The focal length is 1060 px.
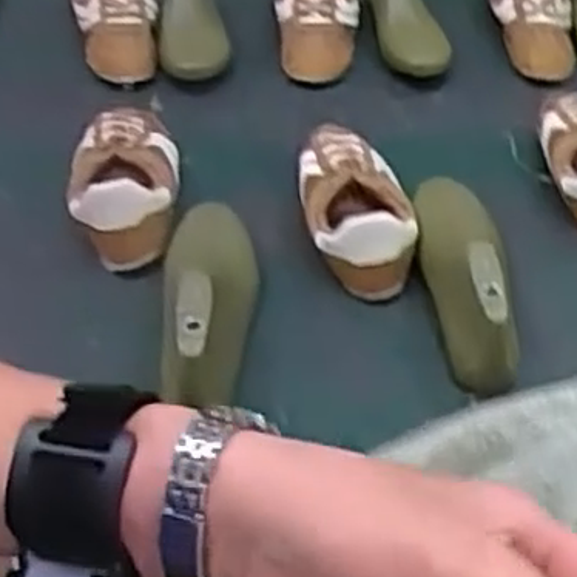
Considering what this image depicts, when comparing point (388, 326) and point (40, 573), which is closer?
point (40, 573)

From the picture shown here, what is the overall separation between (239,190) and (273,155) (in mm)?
51

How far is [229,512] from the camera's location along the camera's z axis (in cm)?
30.3

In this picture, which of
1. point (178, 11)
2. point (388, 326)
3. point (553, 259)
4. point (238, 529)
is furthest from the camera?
point (178, 11)

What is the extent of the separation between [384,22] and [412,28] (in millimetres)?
41

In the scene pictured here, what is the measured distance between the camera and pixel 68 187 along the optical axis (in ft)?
3.159

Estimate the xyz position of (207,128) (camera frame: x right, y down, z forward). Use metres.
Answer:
(-0.081, -0.159, 1.057)

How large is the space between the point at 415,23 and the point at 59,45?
401 mm

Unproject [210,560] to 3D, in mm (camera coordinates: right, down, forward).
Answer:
(-23, 80, 314)

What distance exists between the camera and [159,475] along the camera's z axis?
1.016ft

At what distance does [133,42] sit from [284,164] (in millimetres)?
244

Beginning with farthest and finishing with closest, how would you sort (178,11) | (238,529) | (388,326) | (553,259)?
1. (178,11)
2. (553,259)
3. (388,326)
4. (238,529)

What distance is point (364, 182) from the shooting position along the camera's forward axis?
93.7 cm

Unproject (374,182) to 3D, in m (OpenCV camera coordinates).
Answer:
(0.076, -0.094, 0.938)

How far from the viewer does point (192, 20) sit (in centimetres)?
114.4

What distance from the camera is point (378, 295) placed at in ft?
3.030

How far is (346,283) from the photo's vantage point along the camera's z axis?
923 mm

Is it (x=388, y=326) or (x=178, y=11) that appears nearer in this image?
(x=388, y=326)

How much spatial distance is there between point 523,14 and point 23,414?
99.8cm

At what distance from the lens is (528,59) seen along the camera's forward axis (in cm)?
120.2

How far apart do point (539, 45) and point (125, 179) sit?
0.555m

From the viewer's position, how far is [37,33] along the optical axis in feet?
3.931

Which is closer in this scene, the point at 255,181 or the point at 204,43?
the point at 255,181
